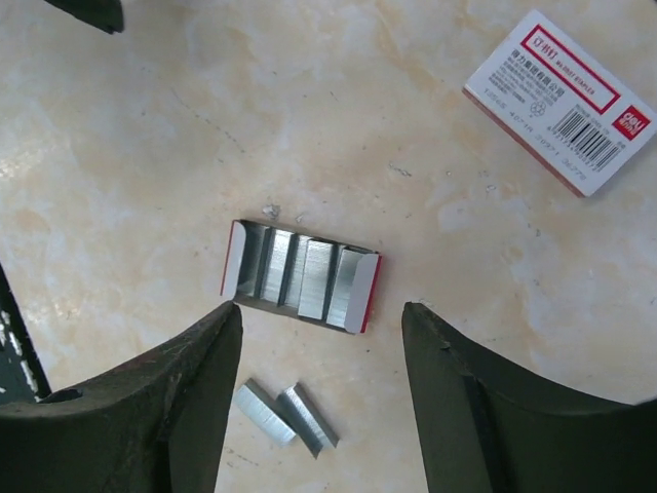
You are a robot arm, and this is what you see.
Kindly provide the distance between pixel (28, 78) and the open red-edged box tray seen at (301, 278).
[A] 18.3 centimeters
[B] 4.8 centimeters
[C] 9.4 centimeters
[A] 18.3 centimeters
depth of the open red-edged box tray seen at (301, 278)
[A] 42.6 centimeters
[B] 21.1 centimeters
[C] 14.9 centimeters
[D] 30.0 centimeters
[B] 21.1 centimeters
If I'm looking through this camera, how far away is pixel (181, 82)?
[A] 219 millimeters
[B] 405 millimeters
[A] 219 millimeters
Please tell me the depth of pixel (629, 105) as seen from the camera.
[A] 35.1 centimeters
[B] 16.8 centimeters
[B] 16.8 centimeters
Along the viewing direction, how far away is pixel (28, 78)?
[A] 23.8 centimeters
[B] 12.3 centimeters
[A] 23.8 centimeters
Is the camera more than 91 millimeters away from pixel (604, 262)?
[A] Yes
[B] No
[A] Yes
